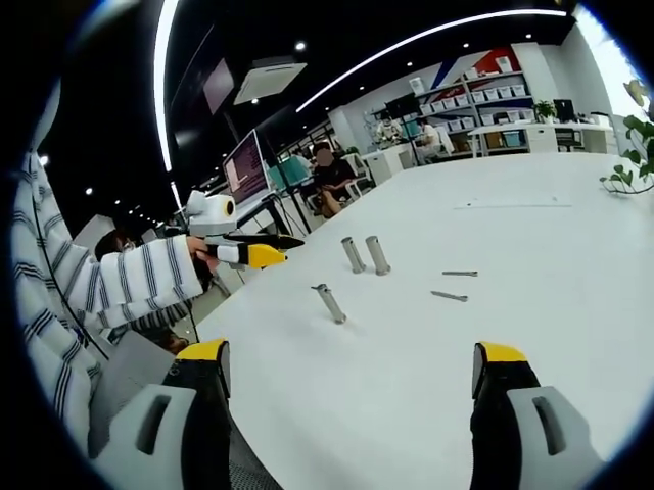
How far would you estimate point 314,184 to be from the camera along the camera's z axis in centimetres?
246.5

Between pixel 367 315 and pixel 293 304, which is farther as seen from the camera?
pixel 293 304

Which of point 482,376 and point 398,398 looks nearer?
point 482,376

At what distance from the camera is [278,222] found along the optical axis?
910 millimetres

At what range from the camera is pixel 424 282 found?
28.9 cm

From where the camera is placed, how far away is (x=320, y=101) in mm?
4904

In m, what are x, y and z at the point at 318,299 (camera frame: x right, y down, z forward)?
(-0.039, 0.085, 0.361)

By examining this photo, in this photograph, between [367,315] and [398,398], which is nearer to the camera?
[398,398]

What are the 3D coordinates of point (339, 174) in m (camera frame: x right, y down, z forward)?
(-0.017, -0.881, 2.412)

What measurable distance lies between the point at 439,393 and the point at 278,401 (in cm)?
17.5

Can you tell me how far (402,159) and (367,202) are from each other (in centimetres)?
323.9

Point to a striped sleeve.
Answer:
(123, 286)

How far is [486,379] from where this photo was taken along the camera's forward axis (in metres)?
0.08

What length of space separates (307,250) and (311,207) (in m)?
1.94

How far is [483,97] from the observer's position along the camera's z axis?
3.06m

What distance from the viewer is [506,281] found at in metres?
0.21

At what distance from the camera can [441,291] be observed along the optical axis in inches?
10.16
